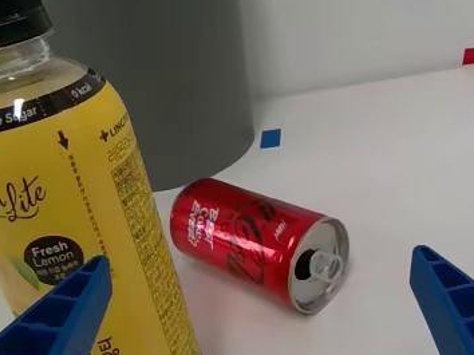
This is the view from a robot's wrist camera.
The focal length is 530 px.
[request] To put the gray bin seen at x=158, y=34 where the red can seen at x=260, y=243 is, should it go right or left in the photo?
[reply] right
[request] In the photo, compared with the yellow-labelled plastic bottle seen at x=70, y=220, is the gray bin seen at x=158, y=34 down or up?
[reply] up
[request] Imagine someone sliding the red can seen at x=260, y=243 over to the yellow-labelled plastic bottle seen at x=70, y=220. Right or left, in the image?
[reply] left
[request] If the robot picked up the gray bin seen at x=158, y=34 and carried it over to the red can seen at x=260, y=243, would it move up or down in the image?
[reply] down
[request] To get to the gray bin seen at x=158, y=34, which way along the depth axis does the yellow-labelled plastic bottle seen at x=70, y=220 move, closer to the camera or farther from it?
[reply] farther
